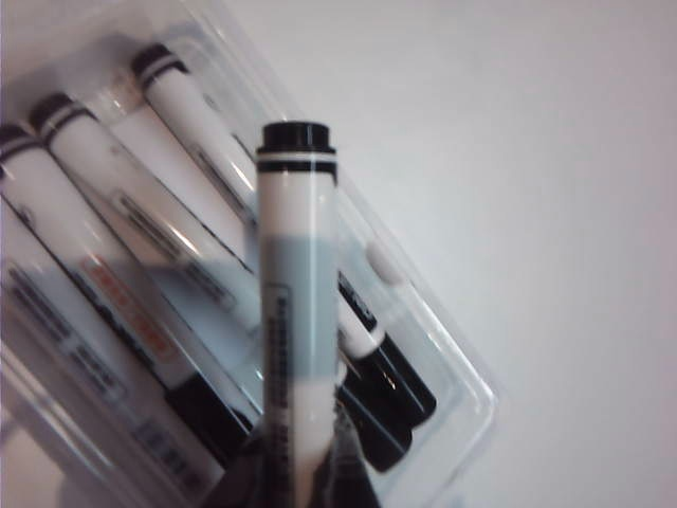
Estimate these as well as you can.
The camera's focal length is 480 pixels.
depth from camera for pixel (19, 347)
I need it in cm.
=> 12.2 centimetres
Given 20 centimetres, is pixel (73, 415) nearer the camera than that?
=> yes
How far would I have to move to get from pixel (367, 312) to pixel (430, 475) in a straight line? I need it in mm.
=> 68 millimetres
